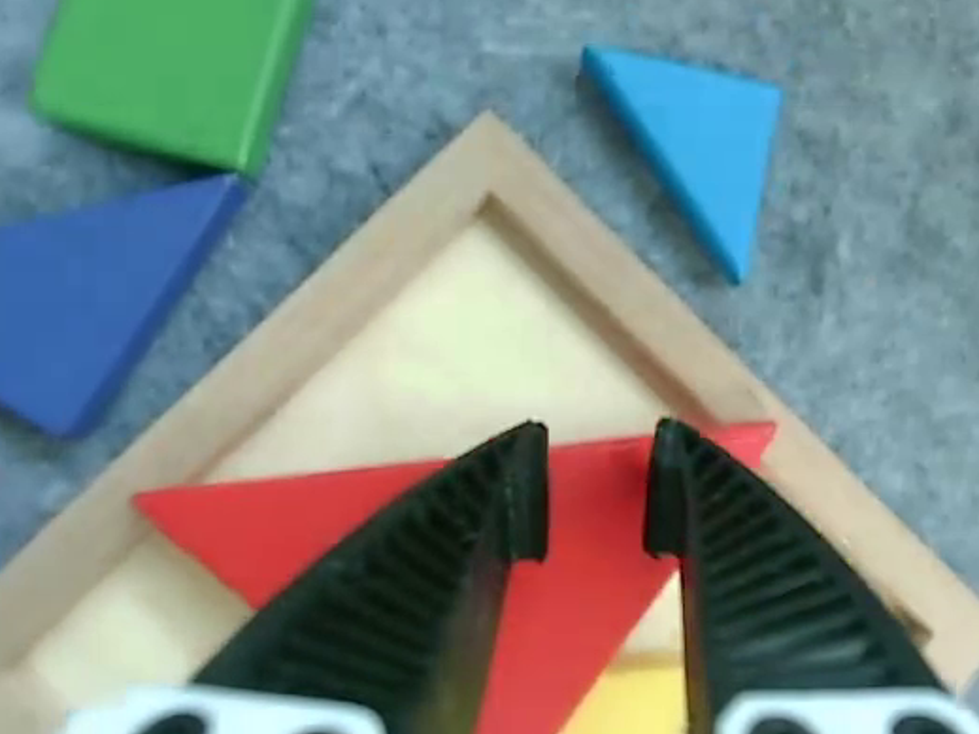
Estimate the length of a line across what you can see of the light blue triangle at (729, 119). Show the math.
Actual size ≈ 2.5 cm
Opposite edges: (657, 169), (776, 87)
Size in the image = √((776 − 657)² + (169 − 87)²) = 145 px
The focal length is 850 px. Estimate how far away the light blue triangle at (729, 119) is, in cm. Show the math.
Distance from the camera = focal length × actual size / size in the image = 850 × 2.5 / 145 = 14.7 cm
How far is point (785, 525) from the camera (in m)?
0.100
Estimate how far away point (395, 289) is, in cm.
14.0
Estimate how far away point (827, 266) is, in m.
0.154
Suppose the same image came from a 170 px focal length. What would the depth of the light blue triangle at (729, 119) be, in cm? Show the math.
Distance from the camera = focal length × actual size / size in the image = 170 × 2.5 / 145 = 2.9 cm
